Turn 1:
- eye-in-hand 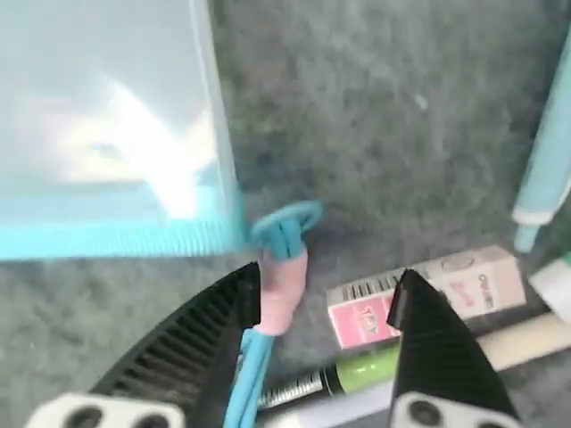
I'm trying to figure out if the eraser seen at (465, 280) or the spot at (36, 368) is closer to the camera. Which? The eraser seen at (465, 280).
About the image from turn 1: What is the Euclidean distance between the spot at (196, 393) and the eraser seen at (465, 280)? About 8.8 cm.
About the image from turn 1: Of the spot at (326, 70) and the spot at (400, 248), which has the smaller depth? The spot at (326, 70).
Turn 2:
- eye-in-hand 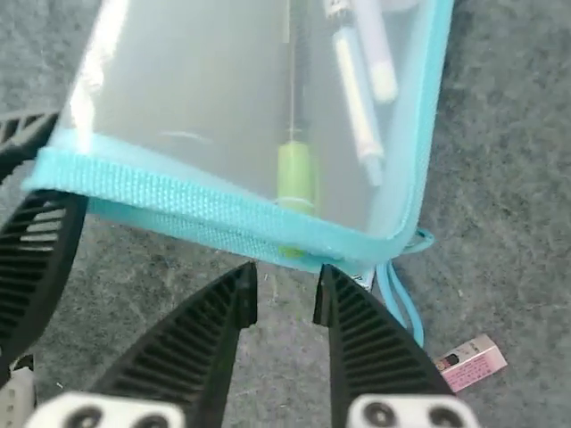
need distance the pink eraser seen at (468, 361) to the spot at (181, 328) About 19.9 cm.
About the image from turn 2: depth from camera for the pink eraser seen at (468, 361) About 23.7 cm.
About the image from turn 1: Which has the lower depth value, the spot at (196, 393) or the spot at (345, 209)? The spot at (196, 393).
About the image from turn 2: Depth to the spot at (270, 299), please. About 24.0 cm.
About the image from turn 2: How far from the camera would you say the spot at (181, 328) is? About 9.7 cm.
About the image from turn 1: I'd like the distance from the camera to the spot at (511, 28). About 10.6 cm.
